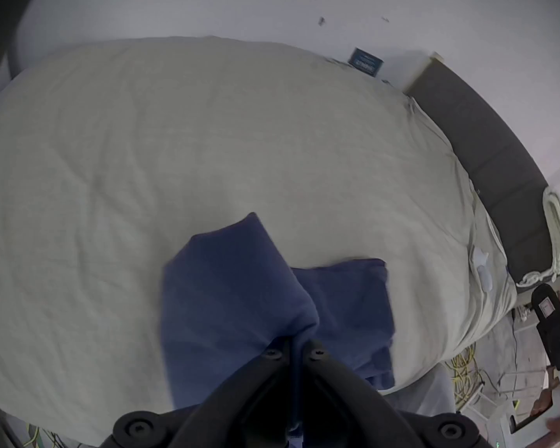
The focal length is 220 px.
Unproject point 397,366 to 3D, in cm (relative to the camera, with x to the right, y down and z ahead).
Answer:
(18.7, 22.7, 27.1)

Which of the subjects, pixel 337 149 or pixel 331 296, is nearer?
pixel 331 296

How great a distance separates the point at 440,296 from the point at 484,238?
371mm

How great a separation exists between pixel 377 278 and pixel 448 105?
96.5 centimetres

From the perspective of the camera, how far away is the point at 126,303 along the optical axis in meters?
0.208

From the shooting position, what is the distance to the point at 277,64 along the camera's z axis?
2.043ft

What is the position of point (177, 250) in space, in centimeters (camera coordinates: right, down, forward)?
(-13.0, 3.2, 26.0)

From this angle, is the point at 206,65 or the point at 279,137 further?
the point at 206,65

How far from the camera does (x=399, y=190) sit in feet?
1.517

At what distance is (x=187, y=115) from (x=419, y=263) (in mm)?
545

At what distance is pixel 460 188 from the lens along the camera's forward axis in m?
0.579

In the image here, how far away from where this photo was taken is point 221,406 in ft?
0.168

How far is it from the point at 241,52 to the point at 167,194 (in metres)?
0.647

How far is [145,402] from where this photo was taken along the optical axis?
159 millimetres

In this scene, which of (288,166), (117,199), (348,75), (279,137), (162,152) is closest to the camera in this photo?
(117,199)

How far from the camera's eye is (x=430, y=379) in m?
0.301

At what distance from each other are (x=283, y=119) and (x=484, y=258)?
2.079 feet

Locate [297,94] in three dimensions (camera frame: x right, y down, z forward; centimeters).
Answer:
(4.2, -35.4, 53.7)

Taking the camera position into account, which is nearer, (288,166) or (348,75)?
(288,166)

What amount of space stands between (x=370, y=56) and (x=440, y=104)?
0.430 meters

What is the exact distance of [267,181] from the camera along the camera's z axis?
35.6cm

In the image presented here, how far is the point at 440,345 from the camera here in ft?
1.012

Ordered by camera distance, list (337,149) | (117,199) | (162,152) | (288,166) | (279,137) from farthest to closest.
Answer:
(337,149)
(279,137)
(288,166)
(162,152)
(117,199)
